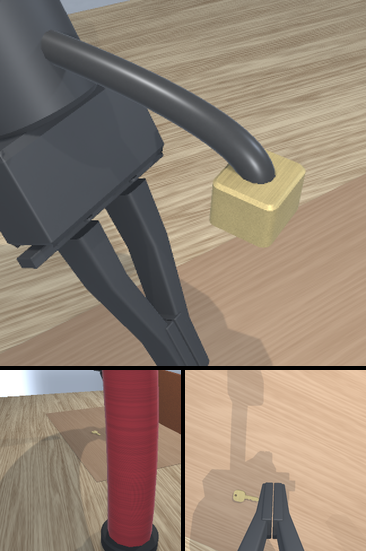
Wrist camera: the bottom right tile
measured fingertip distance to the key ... 11.9 centimetres
